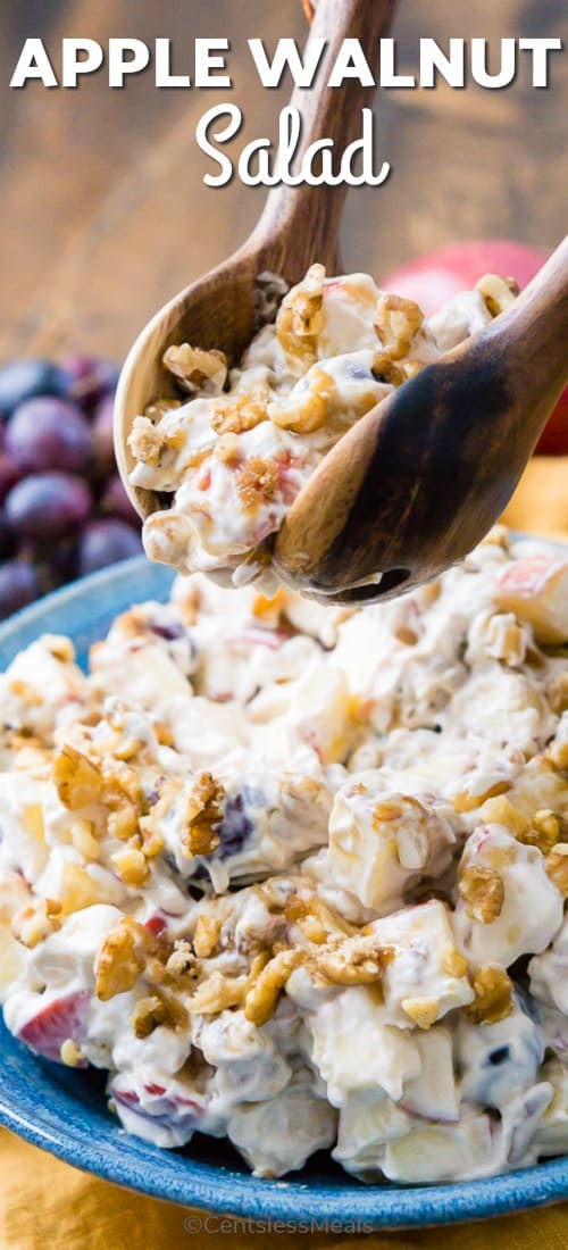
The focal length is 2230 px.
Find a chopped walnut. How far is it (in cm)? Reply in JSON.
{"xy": [302, 317], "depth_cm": 45.9}
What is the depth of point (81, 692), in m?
0.546
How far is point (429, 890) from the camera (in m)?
0.471
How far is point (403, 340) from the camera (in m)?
0.451
